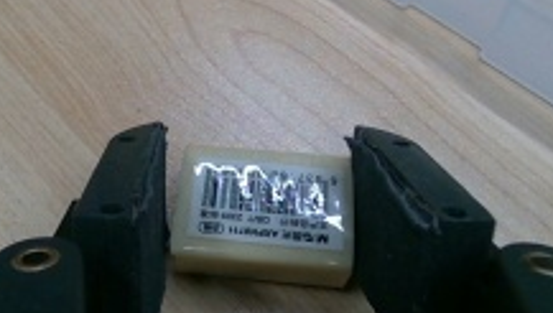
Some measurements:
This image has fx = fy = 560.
Depth to the point at x=126, y=21, please. Give it in millimeters. Just the number.
136
Can you tell if the point at x=480, y=148 is more than 60 mm away from the camera? Return a boolean.
True
Quick one: depth of the point at x=393, y=194 in millimeters? Just the number.
80
In terms of depth, which comes first from the camera: the point at x=202, y=54 or the point at x=266, y=159?
point at x=266, y=159
